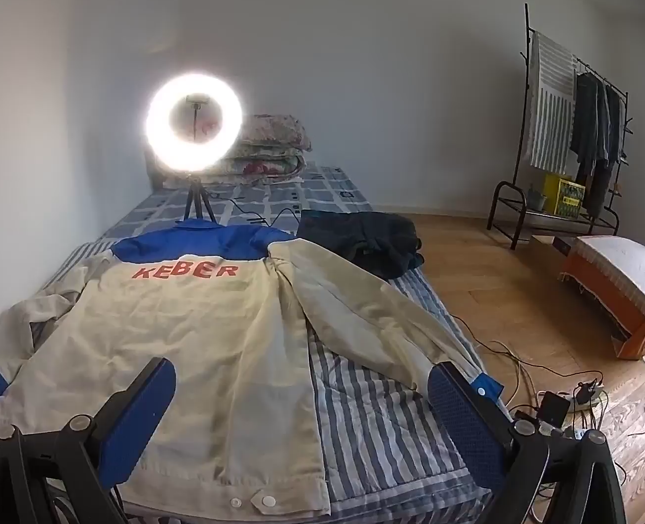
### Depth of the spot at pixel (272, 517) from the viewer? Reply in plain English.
The spot at pixel (272, 517) sits 9.1 in from the camera.

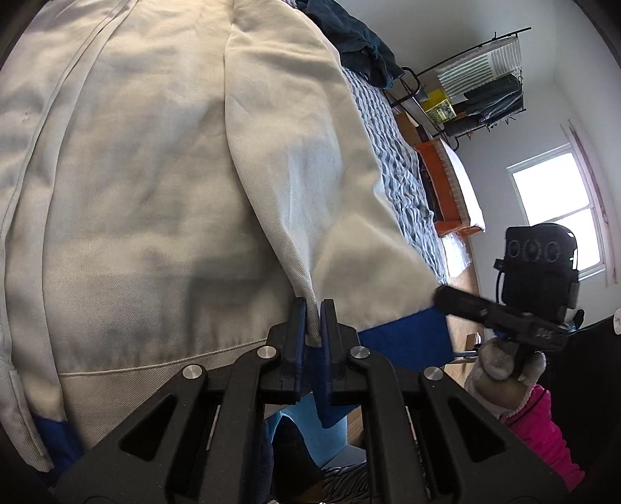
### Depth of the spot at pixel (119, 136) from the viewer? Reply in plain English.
The spot at pixel (119, 136) sits 3.4 in from the camera.

